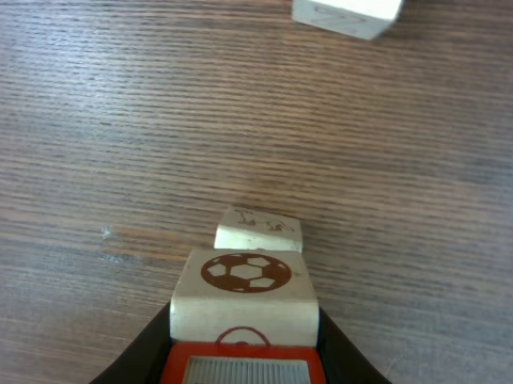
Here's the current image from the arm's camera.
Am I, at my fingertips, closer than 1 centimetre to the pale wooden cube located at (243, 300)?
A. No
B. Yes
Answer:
A. No
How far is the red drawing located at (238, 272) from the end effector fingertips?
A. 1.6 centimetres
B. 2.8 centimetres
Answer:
A. 1.6 centimetres
